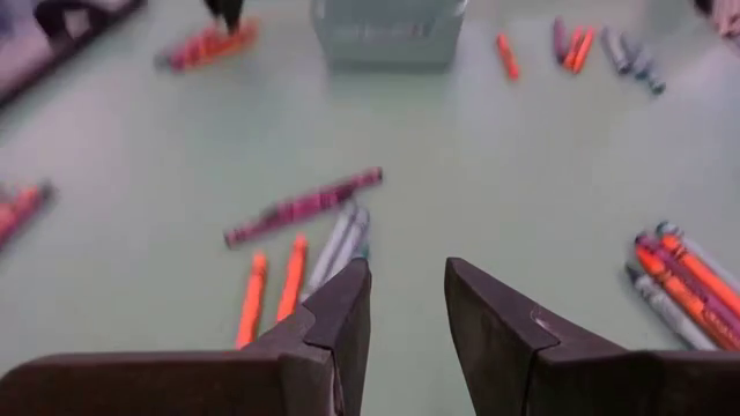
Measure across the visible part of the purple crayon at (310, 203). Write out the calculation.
True span ≈ 12.1 cm
Edge pixels: (225, 237), (382, 176)
Span in pixels = √((382 − 225)² + (237 − 176)²) = 168 px
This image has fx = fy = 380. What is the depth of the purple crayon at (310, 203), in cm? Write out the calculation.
Distance = focal length × true span ÷ span in pixels = 380 × 12.1 ÷ 168 = 27.4 cm
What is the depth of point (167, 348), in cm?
21.4
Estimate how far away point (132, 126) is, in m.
0.358
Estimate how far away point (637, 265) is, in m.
0.226
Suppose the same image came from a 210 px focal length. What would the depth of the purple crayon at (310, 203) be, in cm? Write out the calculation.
Distance = focal length × true span ÷ span in pixels = 210 × 12.1 ÷ 168 = 15.1 cm
